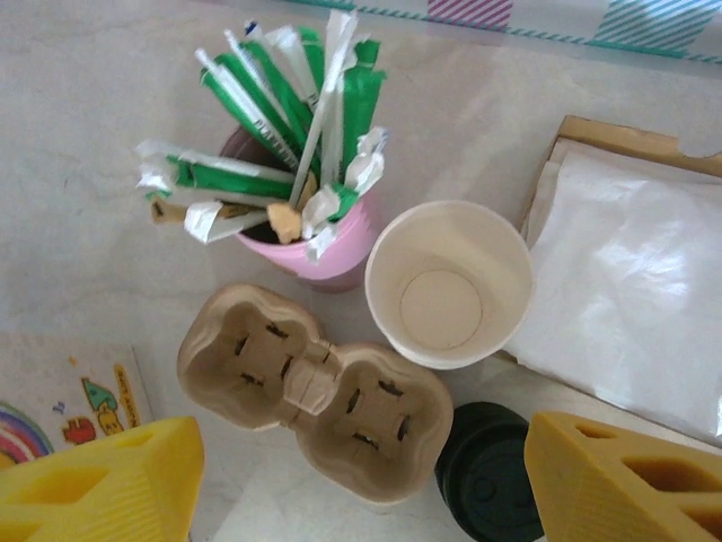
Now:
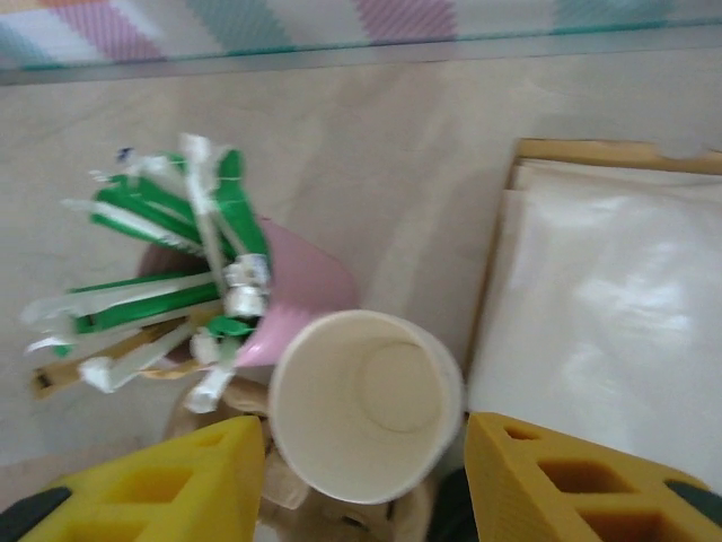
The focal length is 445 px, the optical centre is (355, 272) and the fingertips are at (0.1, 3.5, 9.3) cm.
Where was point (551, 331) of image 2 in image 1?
[572, 283]
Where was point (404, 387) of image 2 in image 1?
[443, 310]
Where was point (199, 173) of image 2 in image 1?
[346, 48]
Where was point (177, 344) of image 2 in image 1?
[252, 225]
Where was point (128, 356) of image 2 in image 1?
[219, 216]
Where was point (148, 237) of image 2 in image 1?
[243, 117]
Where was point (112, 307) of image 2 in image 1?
[212, 167]
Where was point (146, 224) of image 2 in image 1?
[247, 102]
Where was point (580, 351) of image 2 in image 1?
[596, 303]
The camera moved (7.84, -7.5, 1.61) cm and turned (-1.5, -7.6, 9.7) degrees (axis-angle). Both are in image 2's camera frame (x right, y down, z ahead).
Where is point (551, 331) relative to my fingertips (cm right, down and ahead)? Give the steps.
Same point in image 1: (572, 283)
Lens distortion: small
Corrected for the turn = (572, 283) rotated by (1.5, 7.6, -9.7) degrees = (648, 227)
Parallax in y = 227 − 331 = -104 px
Pixels from centre = 227 − 272 = -45 px
Depth = (focal length × move down − pixels from centre × move ahead) ÷ parallax = (445 × (-7.5) − (-45) × 1.61) ÷ (-104) = (-3337.5 − (-72.45)) ÷ (-104) = -3265.05 ÷ (-104) = 31.4 cm
Right of the camera = (x − centre x) × depth ÷ focal length = (551 − 355) × 31.4 ÷ 445 = 13.8 cm
Down from the camera = (y − centre y) × depth ÷ focal length = (331 − 272) × 31.4 ÷ 445 = 4.2 cm
From the fingertips = (right, down, depth) − fingertips = (13.8, 4.2, 31.4) − (0.1, 3.5, 9.3) = (13.7, 0.7, 22.1) cm
Between the fingers? no
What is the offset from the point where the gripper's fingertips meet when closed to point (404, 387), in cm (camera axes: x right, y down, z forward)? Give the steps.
Same point in image 1: (443, 310)
Lens distortion: small
Corrected for the turn = (443, 310) rotated by (1.5, 7.6, -9.7) degrees = (510, 279)
Parallax in y = 279 − 387 = -108 px
Pixels from centre = 279 − 272 = 7 px
Depth = (focal length × move down − pixels from centre × move ahead) ÷ parallax = (445 × (-7.5) − 7 × 1.61) ÷ (-108) = (-3337.5 − 11.27) ÷ (-108) = -3348.77 ÷ (-108) = 31.0 cm
Right of the camera = (x − centre x) × depth ÷ focal length = (404 − 355) × 31.0 ÷ 445 = 3.4 cm
Down from the camera = (y − centre y) × depth ÷ focal length = (387 − 272) × 31.0 ÷ 445 = 8.0 cm
From the fingertips = (right, down, depth) − fingertips = (3.4, 8.0, 31.0) − (0.1, 3.5, 9.3) = (3.3, 4.5, 21.7) cm
Between the fingers? no
